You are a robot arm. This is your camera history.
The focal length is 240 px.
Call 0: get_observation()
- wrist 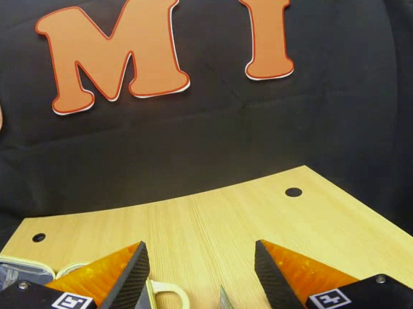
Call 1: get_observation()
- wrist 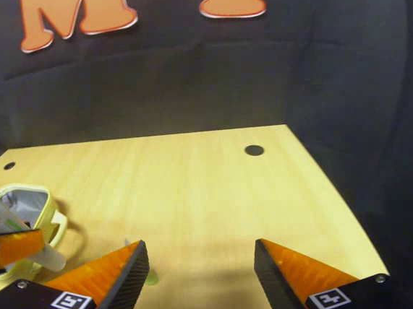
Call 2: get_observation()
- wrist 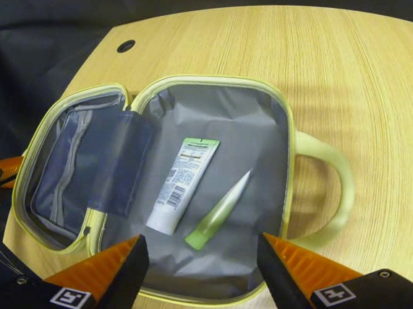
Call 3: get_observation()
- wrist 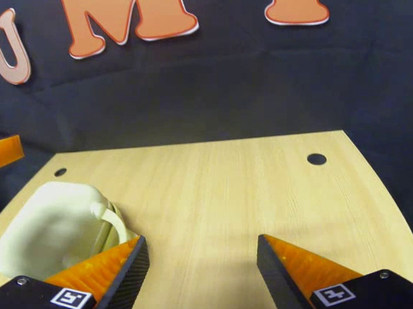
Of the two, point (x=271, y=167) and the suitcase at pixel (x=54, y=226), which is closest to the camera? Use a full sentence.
Depth-wise, of point (x=271, y=167) and the suitcase at pixel (x=54, y=226), the nearer is the suitcase at pixel (x=54, y=226).
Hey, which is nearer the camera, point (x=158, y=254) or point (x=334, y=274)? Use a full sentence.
Of point (x=158, y=254) and point (x=334, y=274), nearest the camera position is point (x=334, y=274).
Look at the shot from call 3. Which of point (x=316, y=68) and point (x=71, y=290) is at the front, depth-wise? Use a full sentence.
Between point (x=316, y=68) and point (x=71, y=290), the one more in the foreground is point (x=71, y=290).
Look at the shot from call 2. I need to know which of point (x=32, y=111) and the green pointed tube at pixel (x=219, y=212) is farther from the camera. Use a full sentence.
Of point (x=32, y=111) and the green pointed tube at pixel (x=219, y=212), the more remote from the camera is point (x=32, y=111).
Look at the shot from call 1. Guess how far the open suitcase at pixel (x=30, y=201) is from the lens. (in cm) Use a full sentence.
Relative to the camera, the open suitcase at pixel (x=30, y=201) sits at a depth of 42.7 centimetres.
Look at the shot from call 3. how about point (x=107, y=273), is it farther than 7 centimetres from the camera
yes
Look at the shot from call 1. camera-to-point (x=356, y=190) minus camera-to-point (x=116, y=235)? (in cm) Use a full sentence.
The range offset of point (x=356, y=190) beyond point (x=116, y=235) is 31.6 centimetres.
